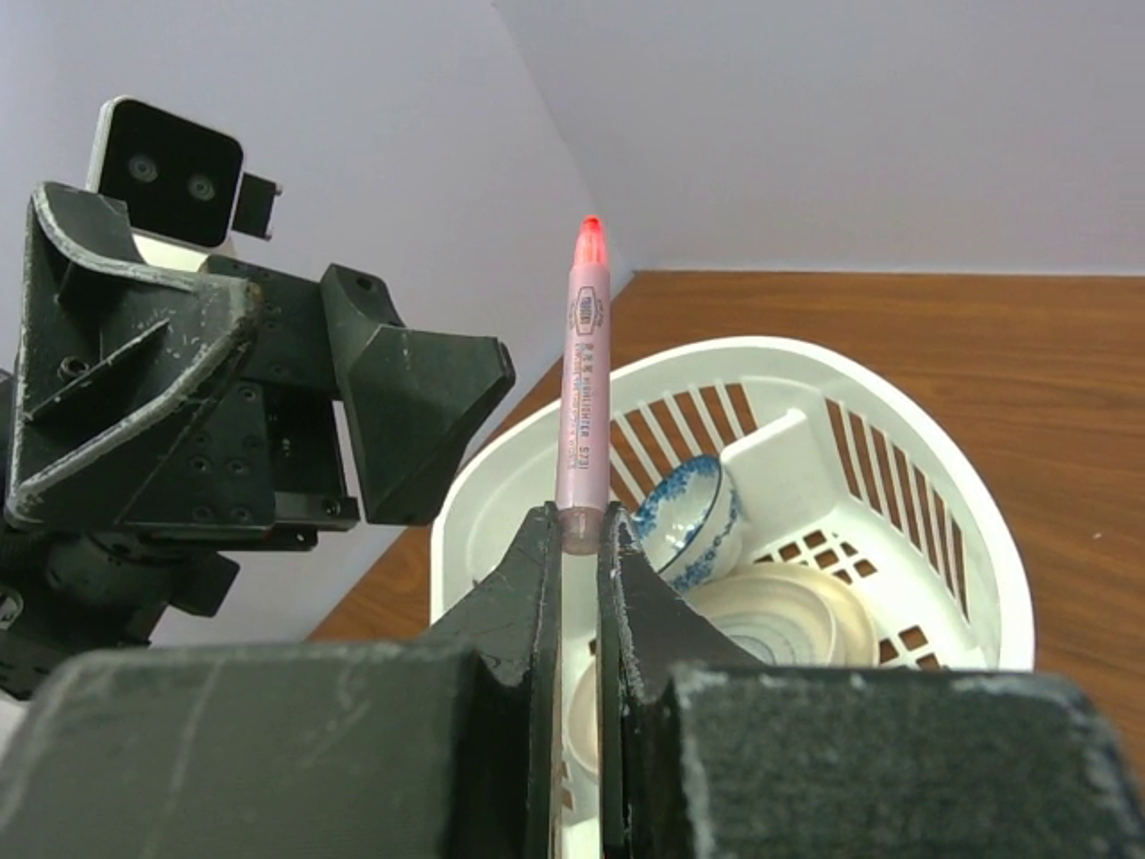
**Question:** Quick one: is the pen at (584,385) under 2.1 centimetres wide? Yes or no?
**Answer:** Yes.

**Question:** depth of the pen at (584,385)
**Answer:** About 16 centimetres.

